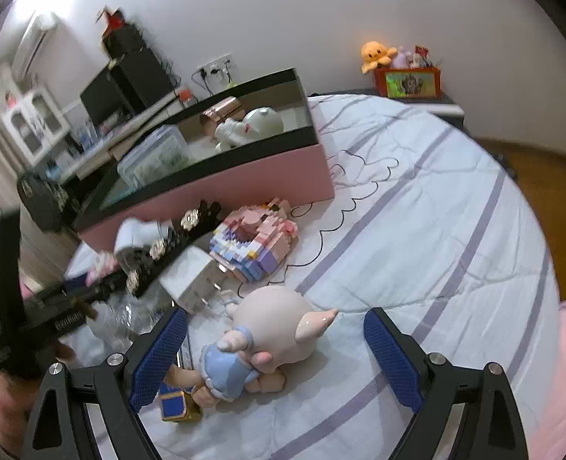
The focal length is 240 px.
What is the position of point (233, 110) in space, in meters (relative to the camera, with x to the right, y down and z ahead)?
(-0.069, -0.174, 0.310)

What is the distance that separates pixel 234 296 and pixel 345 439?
0.107m

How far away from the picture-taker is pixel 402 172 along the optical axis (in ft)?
0.551

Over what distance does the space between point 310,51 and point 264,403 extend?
139.8 centimetres

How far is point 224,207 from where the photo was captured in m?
0.183

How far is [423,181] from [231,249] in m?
0.147

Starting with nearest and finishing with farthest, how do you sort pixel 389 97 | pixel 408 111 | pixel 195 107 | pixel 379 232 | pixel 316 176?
pixel 379 232 < pixel 316 176 < pixel 408 111 < pixel 195 107 < pixel 389 97

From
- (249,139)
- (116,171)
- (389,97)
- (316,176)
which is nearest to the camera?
(316,176)

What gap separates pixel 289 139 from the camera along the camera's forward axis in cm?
14.4

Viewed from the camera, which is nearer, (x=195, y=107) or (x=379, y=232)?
(x=379, y=232)

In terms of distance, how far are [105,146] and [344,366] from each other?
1489mm

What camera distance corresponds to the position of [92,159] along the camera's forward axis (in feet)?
3.605

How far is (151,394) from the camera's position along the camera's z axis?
6.2 centimetres

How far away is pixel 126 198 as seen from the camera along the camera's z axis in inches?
6.98

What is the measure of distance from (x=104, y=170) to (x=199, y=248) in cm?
214.1

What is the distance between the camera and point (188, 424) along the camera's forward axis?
0.094 m

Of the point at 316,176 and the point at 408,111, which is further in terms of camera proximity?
the point at 408,111

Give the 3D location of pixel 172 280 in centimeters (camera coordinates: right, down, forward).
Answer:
(-7.4, 3.3, 14.6)

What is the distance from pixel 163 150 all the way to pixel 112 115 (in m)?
1.644

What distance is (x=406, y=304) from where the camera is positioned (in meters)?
0.107

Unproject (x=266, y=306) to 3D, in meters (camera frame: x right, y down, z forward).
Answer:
(-0.007, 0.032, 0.096)

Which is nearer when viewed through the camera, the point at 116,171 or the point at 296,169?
the point at 296,169

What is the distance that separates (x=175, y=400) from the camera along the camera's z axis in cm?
9.6
